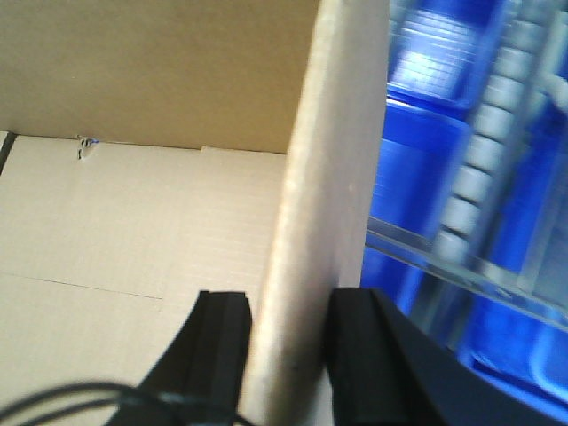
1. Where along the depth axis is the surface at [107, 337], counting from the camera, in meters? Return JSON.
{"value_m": 0.323}
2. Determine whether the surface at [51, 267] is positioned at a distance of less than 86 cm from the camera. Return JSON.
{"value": true}
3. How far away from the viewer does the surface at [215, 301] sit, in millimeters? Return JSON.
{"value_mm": 105}
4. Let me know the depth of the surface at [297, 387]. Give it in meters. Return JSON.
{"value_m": 0.094}
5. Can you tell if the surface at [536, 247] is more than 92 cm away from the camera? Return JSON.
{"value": false}
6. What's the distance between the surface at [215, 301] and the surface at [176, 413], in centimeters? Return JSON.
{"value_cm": 3.6}
